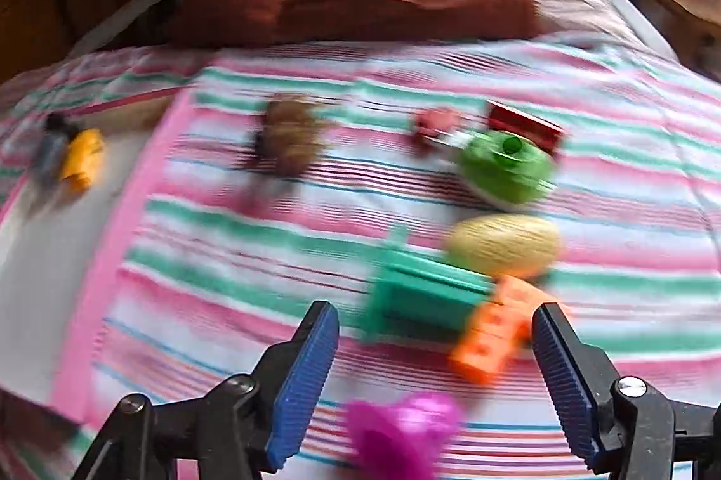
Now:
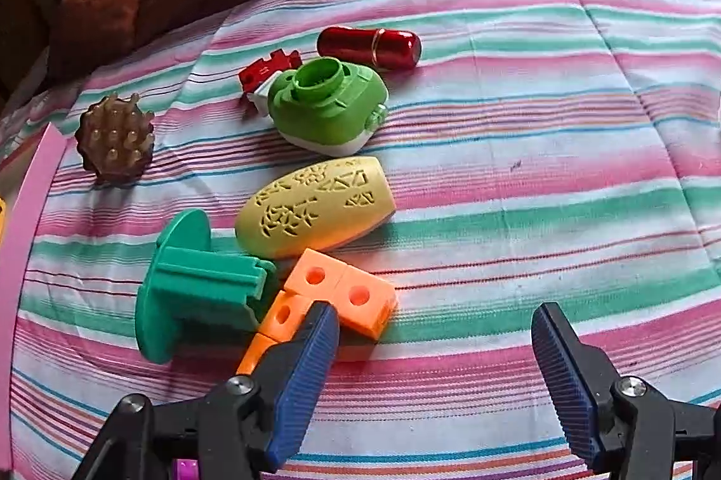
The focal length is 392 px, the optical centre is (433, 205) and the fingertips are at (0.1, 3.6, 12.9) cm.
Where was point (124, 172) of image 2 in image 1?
[296, 167]
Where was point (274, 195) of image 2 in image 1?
[482, 231]
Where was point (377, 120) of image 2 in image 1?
[539, 192]
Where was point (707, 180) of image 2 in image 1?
out of view
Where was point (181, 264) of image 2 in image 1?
[416, 268]
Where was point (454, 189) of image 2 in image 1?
[588, 254]
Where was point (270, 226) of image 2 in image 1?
[482, 254]
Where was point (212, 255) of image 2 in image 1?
[442, 266]
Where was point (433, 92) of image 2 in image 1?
[570, 179]
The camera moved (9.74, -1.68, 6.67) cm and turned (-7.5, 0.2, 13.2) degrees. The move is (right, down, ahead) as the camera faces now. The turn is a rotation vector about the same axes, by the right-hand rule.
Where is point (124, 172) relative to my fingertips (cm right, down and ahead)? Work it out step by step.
Match in image 1: (296, 167)
Lens distortion: too large to triangulate
Depth ≈ 19.7 cm
Right of the camera ≈ -20.3 cm
Down from the camera ≈ -2.1 cm
Offset = (right, down, depth) - fingertips = (-20.3, -2.1, 19.7) - (0.1, 3.6, 12.9) = (-20.4, -5.7, 6.8) cm
Between the fingers? no
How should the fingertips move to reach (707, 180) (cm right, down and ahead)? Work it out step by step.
Match in image 1: out of view, so can't triangulate
Depth ≈ 17.6 cm
Right of the camera ≈ 15.0 cm
Down from the camera ≈ -1.4 cm
Offset = (right, down, depth) - fingertips = (15.0, -1.4, 17.6) - (0.1, 3.6, 12.9) = (14.9, -5.0, 4.7) cm
Between the fingers? no
